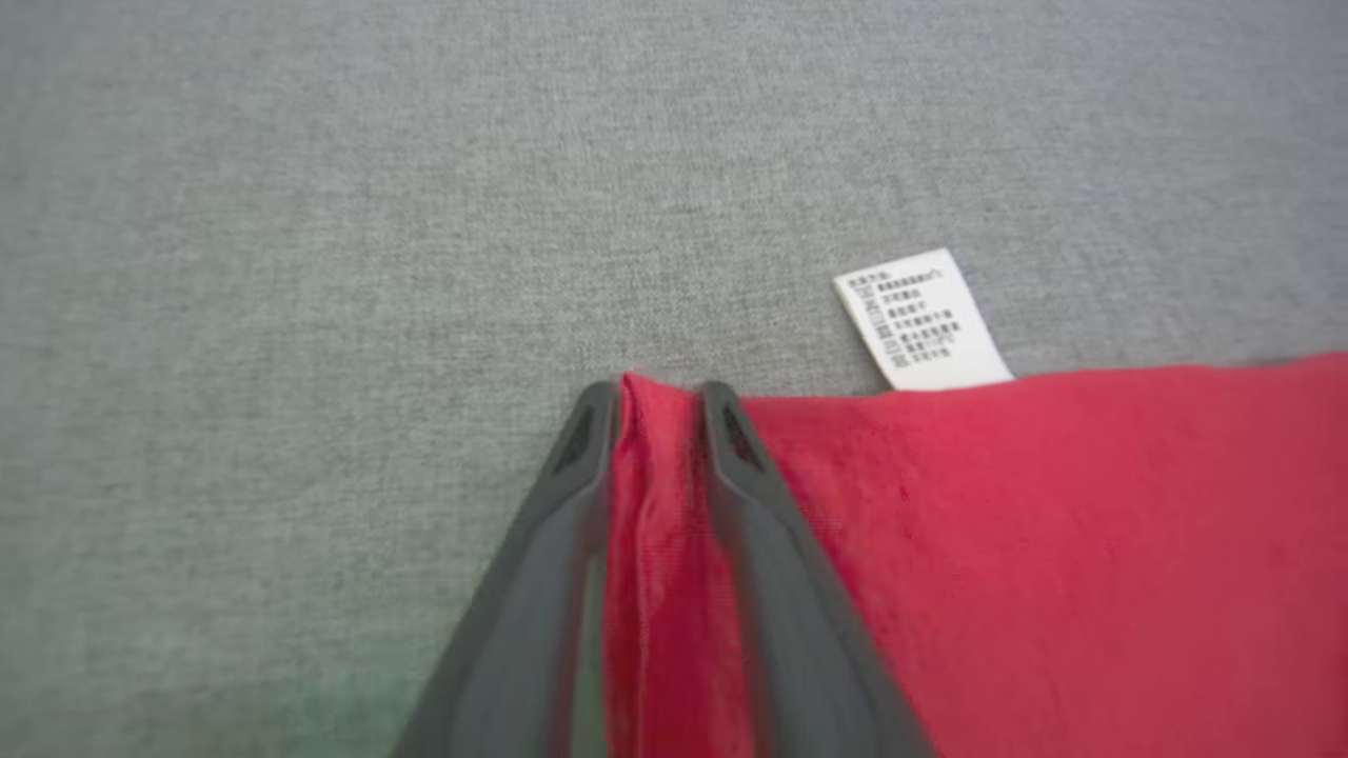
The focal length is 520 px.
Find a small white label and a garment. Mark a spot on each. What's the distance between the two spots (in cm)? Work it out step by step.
Small white label: pixel (910, 303), depth ≈ 10.3 cm
Garment: pixel (1078, 524), depth ≈ 9.2 cm
Difference in the image plane ≈ 4.9 cm
Depth difference = 10.3 − 9.2 = 1.1 cm
Distance = √(difference in the image plane² + depth difference²) = √(4.9² + 1.1²) = 5.0 cm
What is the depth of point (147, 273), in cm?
9.8
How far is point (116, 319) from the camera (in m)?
0.10
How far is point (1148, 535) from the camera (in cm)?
9.2
